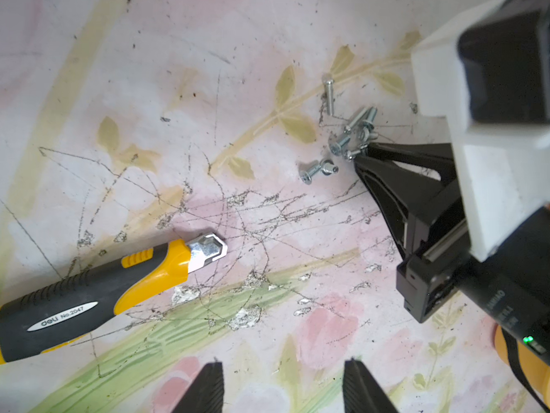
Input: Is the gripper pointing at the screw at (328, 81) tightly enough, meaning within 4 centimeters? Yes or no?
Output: No.
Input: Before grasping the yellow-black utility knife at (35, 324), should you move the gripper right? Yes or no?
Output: No.
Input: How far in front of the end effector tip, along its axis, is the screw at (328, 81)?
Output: 15.6 centimeters.
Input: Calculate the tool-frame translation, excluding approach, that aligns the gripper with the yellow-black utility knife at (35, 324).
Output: Left 14.5 centimeters, down 3.6 centimeters.
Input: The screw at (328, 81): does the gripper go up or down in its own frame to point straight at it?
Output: Up.
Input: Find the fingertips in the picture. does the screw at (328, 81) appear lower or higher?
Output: Higher.
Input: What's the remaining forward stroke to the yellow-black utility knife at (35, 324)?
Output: 5.8 centimeters.
